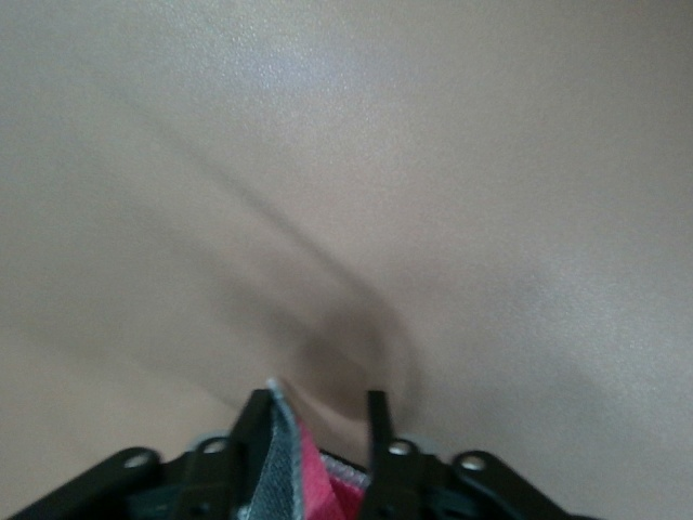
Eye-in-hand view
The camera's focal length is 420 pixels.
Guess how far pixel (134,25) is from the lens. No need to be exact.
147 mm.
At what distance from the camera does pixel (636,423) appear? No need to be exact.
Around 161 mm.
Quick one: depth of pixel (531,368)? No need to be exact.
Pixel (531,368) sits about 160 mm away.
